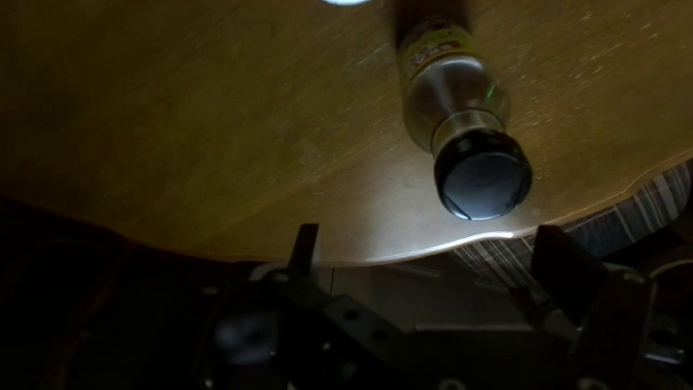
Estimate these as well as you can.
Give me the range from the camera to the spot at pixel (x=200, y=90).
37.0 centimetres

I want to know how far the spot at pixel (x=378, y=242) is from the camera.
46.4 centimetres

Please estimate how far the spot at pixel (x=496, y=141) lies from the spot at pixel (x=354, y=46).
20.4 centimetres

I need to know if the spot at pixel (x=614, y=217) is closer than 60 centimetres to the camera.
No

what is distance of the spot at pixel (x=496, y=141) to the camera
17.2 centimetres

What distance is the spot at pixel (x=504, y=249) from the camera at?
83.2 centimetres

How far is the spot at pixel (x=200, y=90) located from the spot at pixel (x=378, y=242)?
24.9 centimetres

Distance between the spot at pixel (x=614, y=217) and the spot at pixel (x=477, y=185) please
75.4 centimetres

